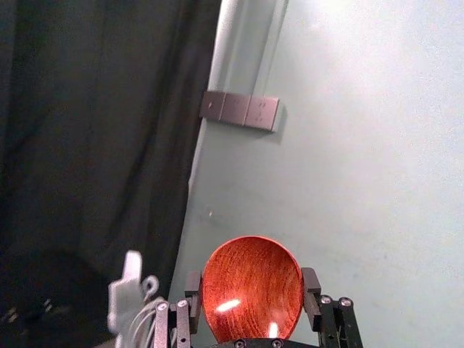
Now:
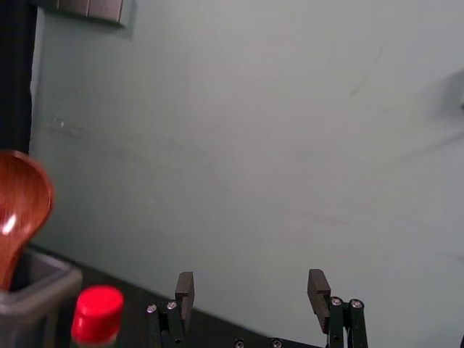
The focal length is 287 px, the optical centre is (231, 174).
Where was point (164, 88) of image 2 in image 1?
[311, 190]
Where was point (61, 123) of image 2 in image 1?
[210, 213]
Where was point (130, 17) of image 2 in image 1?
[279, 124]
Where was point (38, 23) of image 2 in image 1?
[201, 131]
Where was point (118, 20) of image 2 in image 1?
[271, 128]
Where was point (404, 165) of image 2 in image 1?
out of view
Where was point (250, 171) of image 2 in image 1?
[409, 290]
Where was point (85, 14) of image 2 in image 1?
[242, 124]
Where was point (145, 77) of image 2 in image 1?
[291, 178]
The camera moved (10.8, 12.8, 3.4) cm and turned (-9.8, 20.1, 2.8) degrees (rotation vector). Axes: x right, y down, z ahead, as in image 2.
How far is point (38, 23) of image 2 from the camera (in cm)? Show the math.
Same point in image 1: (201, 131)
Lens distortion: small
Without the rotation = (201, 131) rotated by (9.8, -20.1, -2.8) degrees = (82, 75)
Shift in y = 75 - 23 = 52 px
Pixels from centre = 75 - 174 = -99 px
Depth = (focal length * move down - pixels from centre * move ahead) / shift = (287 * 12.8 - (-99) * 3.4) / 52 = (3673.6 - (-336.6)) / 52 = 4010.2 / 52 = 77.1 cm
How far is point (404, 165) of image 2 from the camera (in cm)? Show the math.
Same point in image 1: out of view, so can't triangulate
Depth ≈ 62.7 cm
